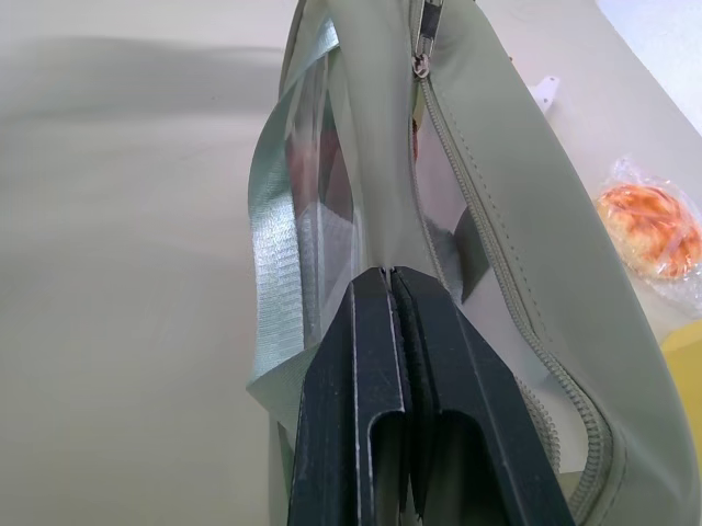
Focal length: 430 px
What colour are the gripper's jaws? The gripper's jaws are black.
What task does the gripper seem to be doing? Handling a zippered bag
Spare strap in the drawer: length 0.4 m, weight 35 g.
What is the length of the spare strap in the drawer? 0.4 m
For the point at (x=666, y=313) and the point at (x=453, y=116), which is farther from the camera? The point at (x=666, y=313).
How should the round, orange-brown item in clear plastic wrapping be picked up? Grip it gently so that it isn't crushed and its wrapper doesn't tear.
